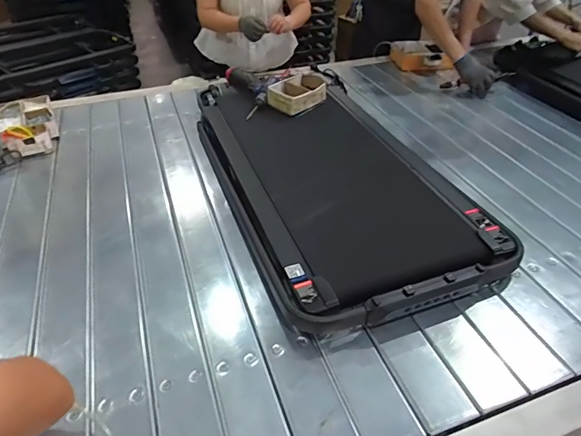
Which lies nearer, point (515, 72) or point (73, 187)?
point (73, 187)

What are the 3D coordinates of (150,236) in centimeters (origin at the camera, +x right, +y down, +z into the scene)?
(-35.7, 4.6, 107.8)

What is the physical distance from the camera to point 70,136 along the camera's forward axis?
1.46m

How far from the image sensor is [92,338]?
32.35 inches

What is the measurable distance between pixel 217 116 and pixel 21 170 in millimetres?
654

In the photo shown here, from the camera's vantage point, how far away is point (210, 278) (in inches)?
38.37

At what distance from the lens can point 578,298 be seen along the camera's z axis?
0.89 meters

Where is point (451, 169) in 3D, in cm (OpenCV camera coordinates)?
(47.5, -14.4, 125.4)

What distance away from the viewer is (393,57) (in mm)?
2070

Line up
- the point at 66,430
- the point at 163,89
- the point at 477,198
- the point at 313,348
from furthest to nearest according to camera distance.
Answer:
the point at 163,89
the point at 477,198
the point at 313,348
the point at 66,430

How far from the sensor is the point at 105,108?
1641 millimetres

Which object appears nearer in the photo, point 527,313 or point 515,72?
point 527,313

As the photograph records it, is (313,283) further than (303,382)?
Yes

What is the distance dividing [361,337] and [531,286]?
0.41 meters

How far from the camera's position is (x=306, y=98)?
141.1 cm

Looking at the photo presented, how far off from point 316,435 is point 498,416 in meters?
0.30

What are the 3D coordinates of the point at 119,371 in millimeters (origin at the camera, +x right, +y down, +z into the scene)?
(-307, 276, 762)

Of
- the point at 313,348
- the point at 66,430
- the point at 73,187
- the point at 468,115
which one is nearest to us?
the point at 66,430

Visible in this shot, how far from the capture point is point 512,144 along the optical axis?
1415 millimetres

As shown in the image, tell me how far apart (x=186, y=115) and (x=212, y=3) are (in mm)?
589

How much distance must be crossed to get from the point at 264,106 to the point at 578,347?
1.10 metres

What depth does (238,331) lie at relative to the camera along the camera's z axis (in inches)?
33.62

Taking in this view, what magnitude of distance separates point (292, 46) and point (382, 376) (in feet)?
5.91
